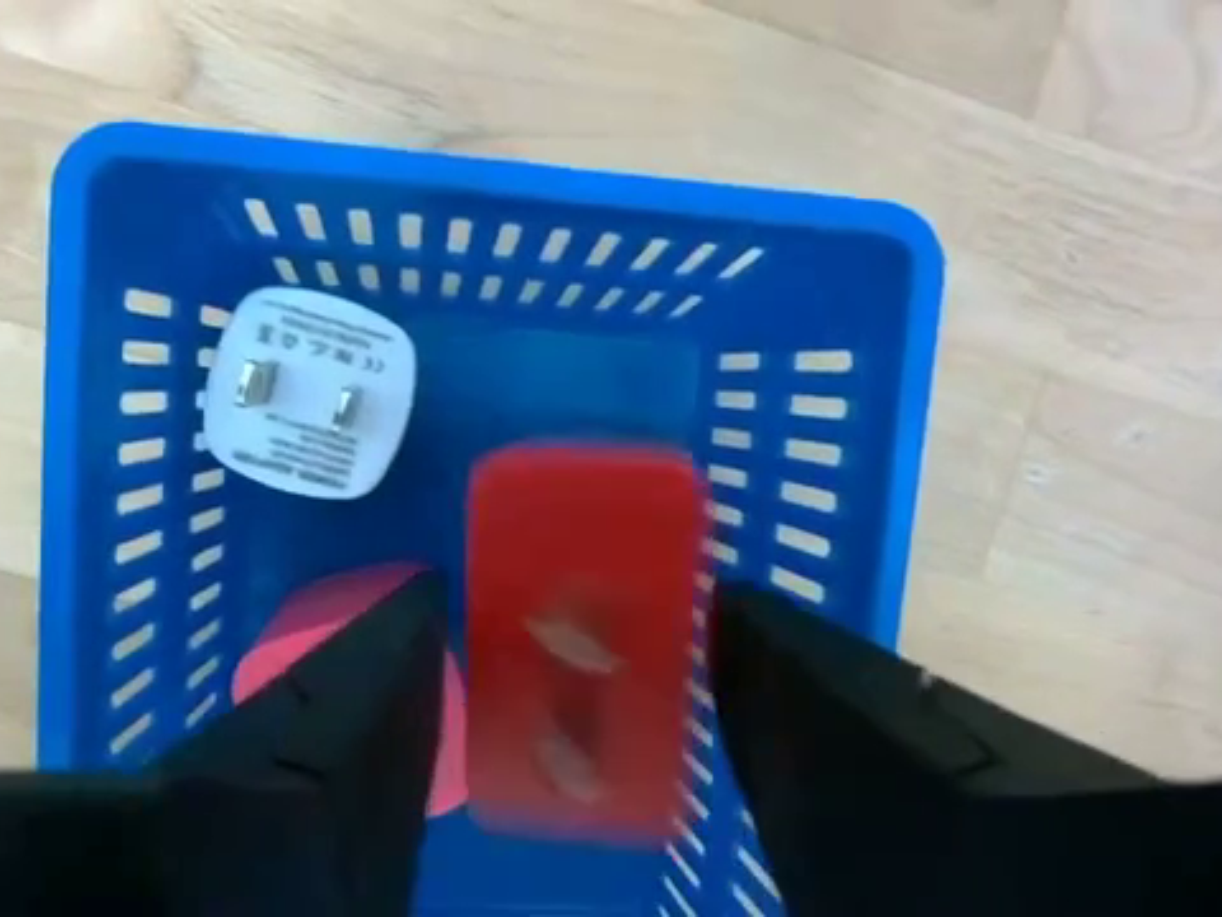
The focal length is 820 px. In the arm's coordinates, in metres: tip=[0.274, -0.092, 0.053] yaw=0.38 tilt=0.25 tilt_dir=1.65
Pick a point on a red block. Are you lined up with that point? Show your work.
Red block: pixel (584, 640)
Spot straight below the gripper: (570, 599)
Error right in the picture ≈ 0.000 m
Error up in the picture ≈ -0.004 m
Picture right, in the arm's axes = (cos(yaw), sin(yaw)) = (cos(0.38), sin(0.38)) = (0.929, 0.371)
Picture up, in the arm's axes = (-sin(yaw), cos(yaw)) = (-0.371, 0.929)
Move = error right · picture right + error up · picture up = 0.000 · (0.929, 0.371) + (-0.004) · (-0.371, 0.929) = (0.001, -0.004) m
Target = tip + move = (0.274, -0.092) + (0.001, -0.004) = (0.275, -0.096) m
Distance to move = √(0.001² + (-0.004)²) = 0.004 m
Lined up (within 0.02 m)? 0.004 < 0.02, so yes
